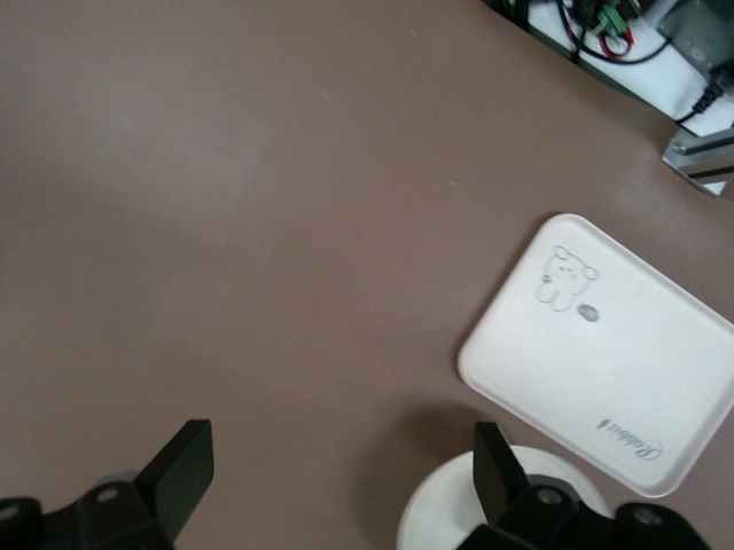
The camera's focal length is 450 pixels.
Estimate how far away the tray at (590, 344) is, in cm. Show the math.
Real size ≈ 22.2 cm
Opposite edges: (556, 440), (663, 276)
Apparent size = √((663 − 556)² + (440 − 276)²) = 196 px
Depth = focal length × real size / apparent size = 450 × 22.2 / 196 = 51.0 cm
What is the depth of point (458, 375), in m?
0.491
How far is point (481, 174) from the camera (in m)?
0.476
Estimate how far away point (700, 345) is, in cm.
50.9
